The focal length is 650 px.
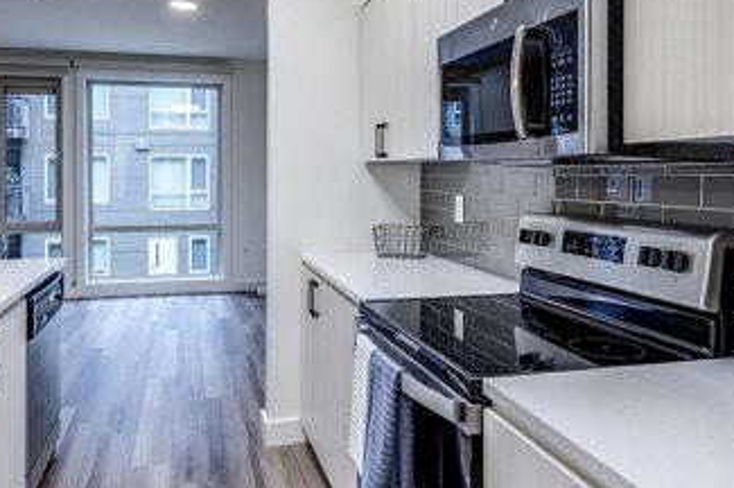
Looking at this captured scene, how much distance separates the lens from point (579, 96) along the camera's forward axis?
1295mm

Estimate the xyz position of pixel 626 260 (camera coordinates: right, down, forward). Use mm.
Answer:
(608, 33, 1587)

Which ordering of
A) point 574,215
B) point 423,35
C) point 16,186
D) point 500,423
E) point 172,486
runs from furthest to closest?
point 16,186
point 172,486
point 423,35
point 574,215
point 500,423

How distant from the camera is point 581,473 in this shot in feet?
3.20

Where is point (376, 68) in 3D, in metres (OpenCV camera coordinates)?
(0.03, -0.76, 2.74)

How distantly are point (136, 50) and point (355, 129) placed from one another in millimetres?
3989

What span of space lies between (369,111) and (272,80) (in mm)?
467

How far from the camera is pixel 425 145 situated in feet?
7.43

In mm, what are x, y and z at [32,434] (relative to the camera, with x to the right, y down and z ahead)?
(-1223, 689, 2365)

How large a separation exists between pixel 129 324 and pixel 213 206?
183 centimetres

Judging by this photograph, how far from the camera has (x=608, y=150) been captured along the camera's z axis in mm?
1284

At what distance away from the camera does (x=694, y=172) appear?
1.50 meters

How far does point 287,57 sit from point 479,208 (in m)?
1.12

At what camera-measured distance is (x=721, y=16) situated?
1.03 metres

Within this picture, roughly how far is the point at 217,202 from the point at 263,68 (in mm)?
1478

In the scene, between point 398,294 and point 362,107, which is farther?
point 362,107

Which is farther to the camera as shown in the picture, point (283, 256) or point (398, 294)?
point (283, 256)

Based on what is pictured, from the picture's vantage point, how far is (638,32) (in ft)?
4.02

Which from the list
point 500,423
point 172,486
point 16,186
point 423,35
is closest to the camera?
point 500,423

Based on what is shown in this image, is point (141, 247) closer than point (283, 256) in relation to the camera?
No

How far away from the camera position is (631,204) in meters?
1.71

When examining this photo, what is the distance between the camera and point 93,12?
15.1 feet

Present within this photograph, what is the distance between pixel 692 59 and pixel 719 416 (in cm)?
57
